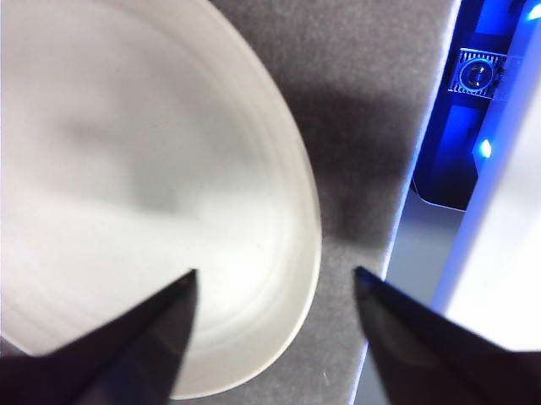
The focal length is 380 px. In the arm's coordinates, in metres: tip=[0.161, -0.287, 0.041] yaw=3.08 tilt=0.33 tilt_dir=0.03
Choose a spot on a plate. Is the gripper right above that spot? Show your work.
Plate: at (127, 168)
Going straight down, the gripper lands at: (293, 252)
Offset right in the picture ≈ -0.074 m
Offset up in the picture ≈ 0.028 m
Picture right, in the arm's axes = (cos(yaw), sin(yaw)) = (cos(3.08), sin(3.08)) = (-0.998, 0.062)
Picture up, in the arm's axes = (-sin(yaw), cos(yaw)) = (-0.062, -0.998)
Move = offset right * picture right + offset up * picture up = -0.074 * (-0.998, 0.062) + 0.028 * (-0.062, -0.998) = (0.072, -0.033) m
Goal = tip + move = (0.161, -0.287) + (0.072, -0.033) = (0.233, -0.320) m
Length of the move = sqrt(0.072^2 + (-0.033)^2) = 0.079 m
Lined up (within 0.02 m)? 0.079 >= 0.02, so no
